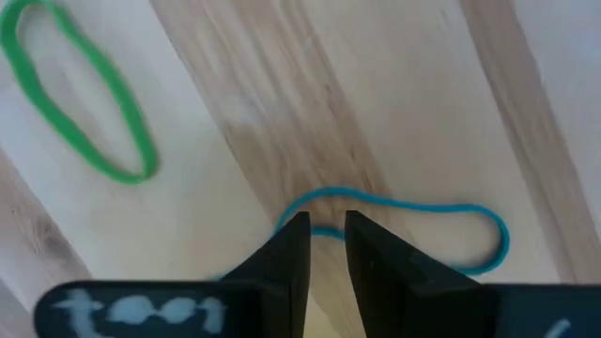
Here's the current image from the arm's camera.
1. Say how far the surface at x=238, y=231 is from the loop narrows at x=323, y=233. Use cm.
Looks like 3.4cm.
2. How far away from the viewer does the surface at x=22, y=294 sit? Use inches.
It's roughly 5.6in from the lens.
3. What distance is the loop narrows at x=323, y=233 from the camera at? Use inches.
About 4.6in from the camera.
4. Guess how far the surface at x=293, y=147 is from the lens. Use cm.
About 11.1cm from the camera.
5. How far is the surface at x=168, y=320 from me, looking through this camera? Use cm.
Estimated at 3.5cm.
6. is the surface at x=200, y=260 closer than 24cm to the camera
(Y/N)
Y.
